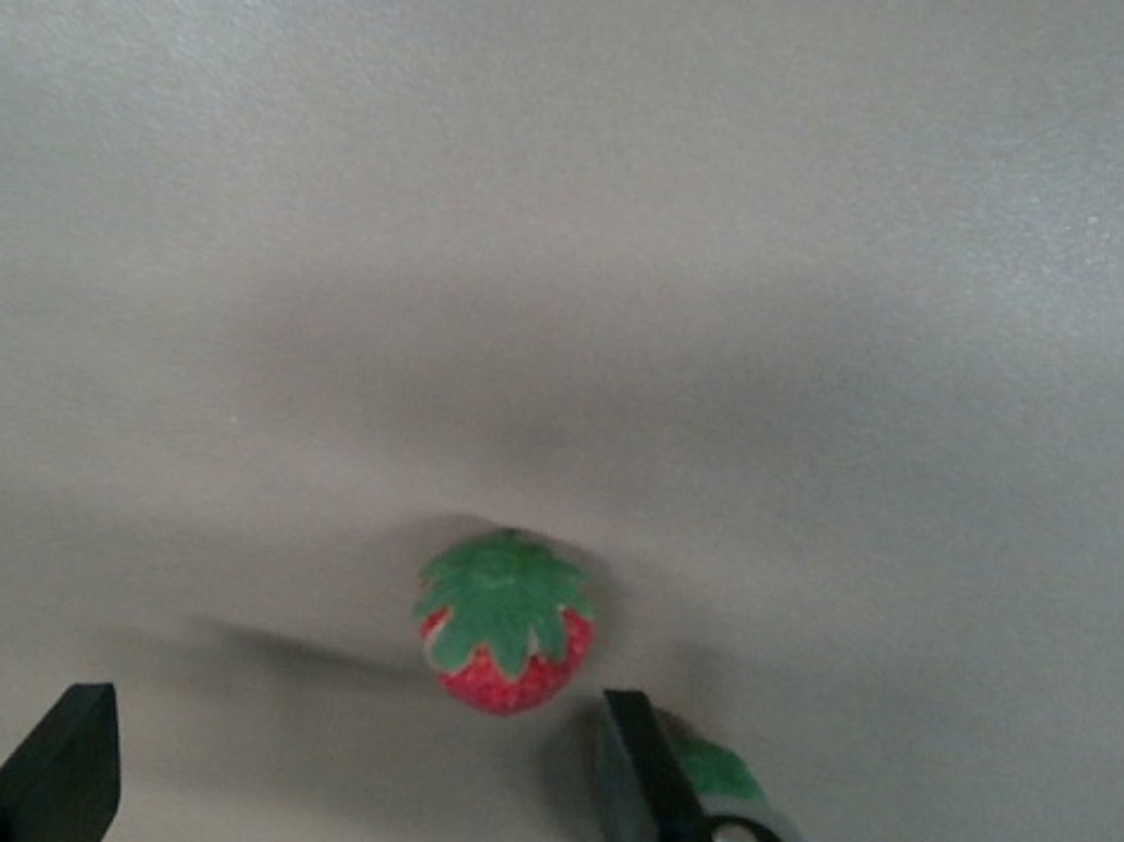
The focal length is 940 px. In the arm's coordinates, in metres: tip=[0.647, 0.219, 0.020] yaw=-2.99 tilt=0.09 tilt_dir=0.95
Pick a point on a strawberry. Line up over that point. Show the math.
Strawberry: pixel (505, 614)
Where the gripper would land: (380, 654)
Gap right in the image ≈ 0.024 m
Gap up in the image ≈ 0.020 m
Image right, in the arm's axes = (cos(yaw), sin(yaw)) = (cos(-2.99), sin(-2.99)) = (-0.989, -0.151)
Image up, in the arm's axes = (-sin(yaw), cos(yaw)) = (0.151, -0.989)
Move = gap right * image right + gap up * image up = 0.024 * (-0.989, -0.151) + 0.020 * (0.151, -0.989) = (-0.021, -0.023) m
Goal = tip + move = (0.647, 0.219) + (-0.021, -0.023) = (0.626, 0.196) m
Distance to move = sqrt((-0.021)^2 + (-0.023)^2) = 0.031 m
Lined up before moving (within 0.02 m)? 0.031 >= 0.02, so no
